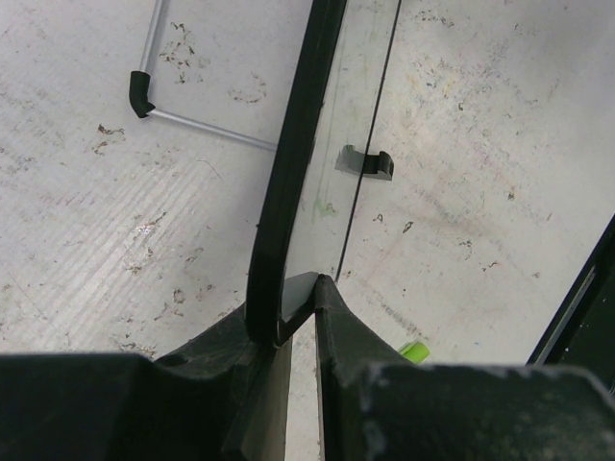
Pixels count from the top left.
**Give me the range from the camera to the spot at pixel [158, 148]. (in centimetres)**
25.8 centimetres.

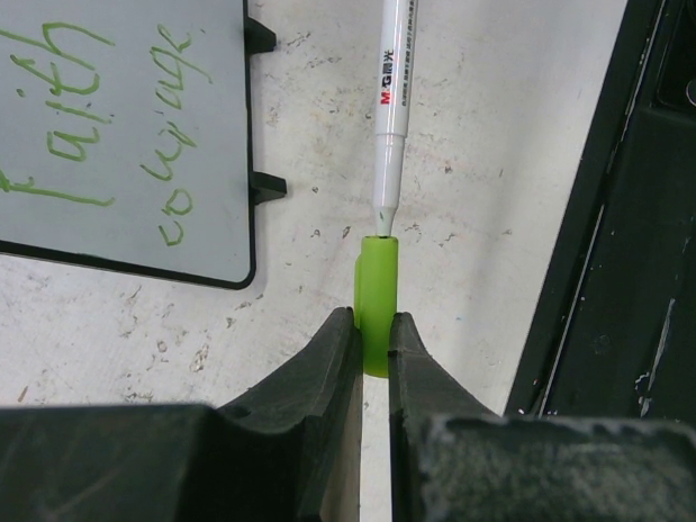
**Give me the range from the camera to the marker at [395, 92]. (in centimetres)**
13.5 centimetres.

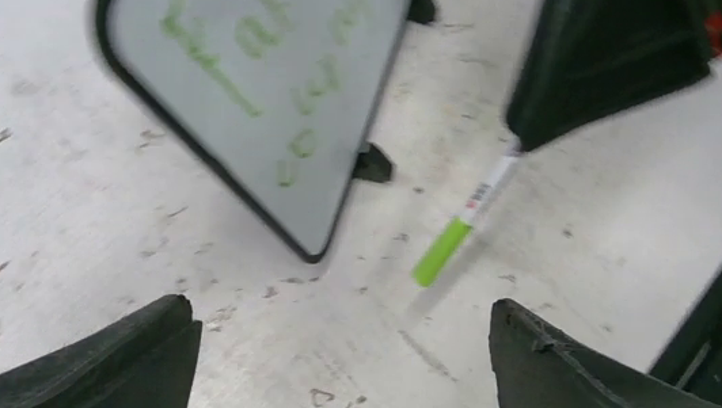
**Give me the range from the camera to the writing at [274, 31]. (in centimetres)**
28.3 centimetres.

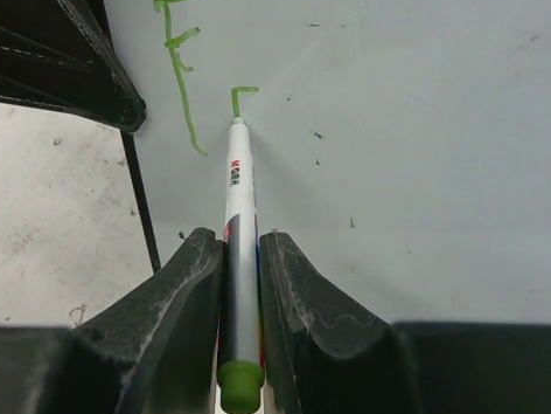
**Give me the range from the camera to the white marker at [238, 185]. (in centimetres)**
17.0 centimetres.

